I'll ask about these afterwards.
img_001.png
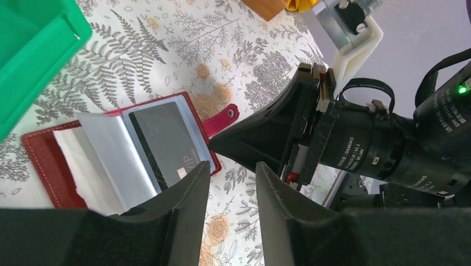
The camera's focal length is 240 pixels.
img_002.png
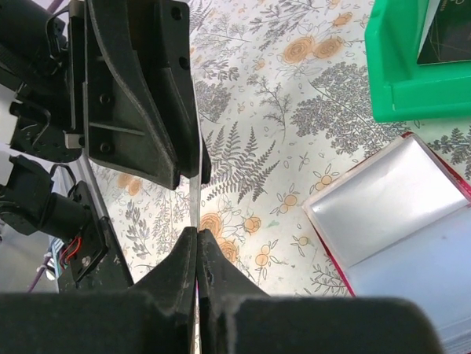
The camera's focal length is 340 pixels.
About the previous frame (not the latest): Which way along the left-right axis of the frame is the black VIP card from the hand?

Left.

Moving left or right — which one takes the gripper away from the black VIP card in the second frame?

Left.

